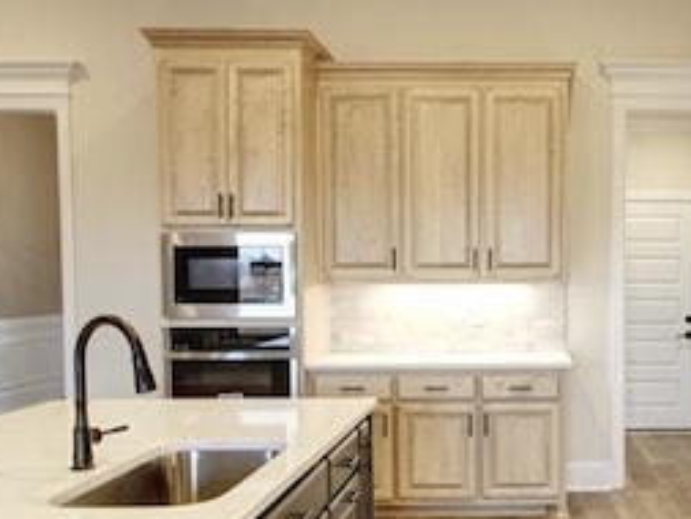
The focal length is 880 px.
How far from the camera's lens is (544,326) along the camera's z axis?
5.32m

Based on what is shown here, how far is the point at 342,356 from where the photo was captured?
17.4ft

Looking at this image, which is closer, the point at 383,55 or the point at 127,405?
the point at 127,405

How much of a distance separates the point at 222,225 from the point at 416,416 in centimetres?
149

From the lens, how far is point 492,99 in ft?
16.6

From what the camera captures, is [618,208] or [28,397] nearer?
[618,208]

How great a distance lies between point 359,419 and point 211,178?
234 centimetres

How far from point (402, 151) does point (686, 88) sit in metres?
1.78

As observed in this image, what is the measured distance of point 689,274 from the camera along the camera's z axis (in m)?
7.15

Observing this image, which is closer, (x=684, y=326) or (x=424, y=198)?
(x=424, y=198)

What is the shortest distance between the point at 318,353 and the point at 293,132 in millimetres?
1284

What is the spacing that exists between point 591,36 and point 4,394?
21.5 ft

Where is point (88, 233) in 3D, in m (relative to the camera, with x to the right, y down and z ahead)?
(-1.53, -0.14, 5.82)

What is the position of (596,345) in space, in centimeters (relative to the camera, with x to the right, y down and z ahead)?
(157, 54, 528)

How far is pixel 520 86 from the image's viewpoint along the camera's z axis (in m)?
5.02

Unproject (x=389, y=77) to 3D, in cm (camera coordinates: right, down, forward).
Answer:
(28, -104, 517)

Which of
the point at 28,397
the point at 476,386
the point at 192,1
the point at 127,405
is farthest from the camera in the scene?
the point at 28,397

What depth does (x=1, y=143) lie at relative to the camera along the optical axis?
913 cm

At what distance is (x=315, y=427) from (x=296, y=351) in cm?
206

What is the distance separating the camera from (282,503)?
2181mm

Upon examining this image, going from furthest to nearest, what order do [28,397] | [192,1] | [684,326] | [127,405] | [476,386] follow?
[28,397] > [684,326] > [192,1] > [476,386] > [127,405]

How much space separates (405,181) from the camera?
514 centimetres

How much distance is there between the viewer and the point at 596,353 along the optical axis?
527 centimetres
